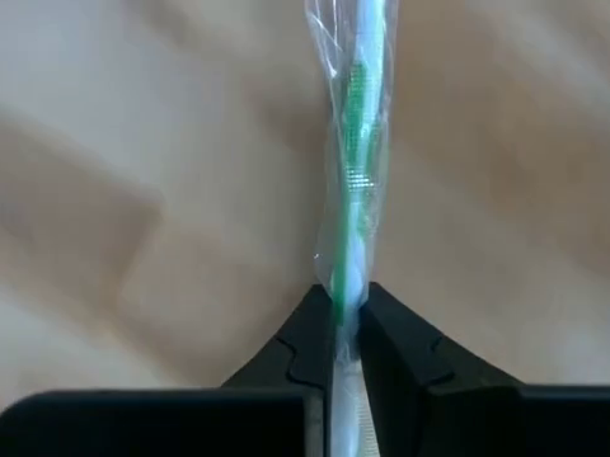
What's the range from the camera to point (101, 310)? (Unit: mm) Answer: 109 millimetres.
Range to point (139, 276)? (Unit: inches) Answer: 4.2 inches.
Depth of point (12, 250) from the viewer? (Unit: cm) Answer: 10.5 centimetres.
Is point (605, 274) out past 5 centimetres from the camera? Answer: Yes.
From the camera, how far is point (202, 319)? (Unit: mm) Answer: 109 millimetres.
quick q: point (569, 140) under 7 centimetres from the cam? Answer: No.
